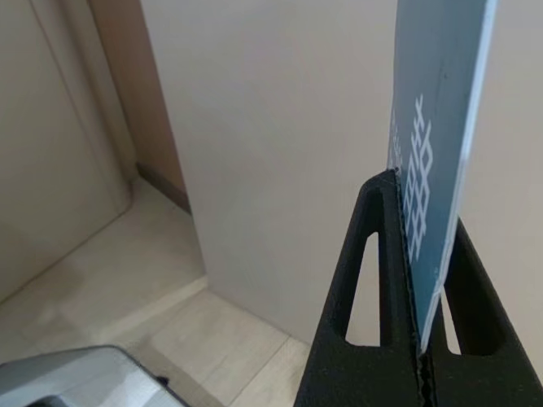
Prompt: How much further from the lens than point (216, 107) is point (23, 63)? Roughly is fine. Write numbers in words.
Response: twenty-five centimetres

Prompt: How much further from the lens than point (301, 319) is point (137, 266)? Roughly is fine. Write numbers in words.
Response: twenty-one centimetres

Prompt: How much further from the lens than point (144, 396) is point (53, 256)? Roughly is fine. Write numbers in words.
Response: forty-one centimetres

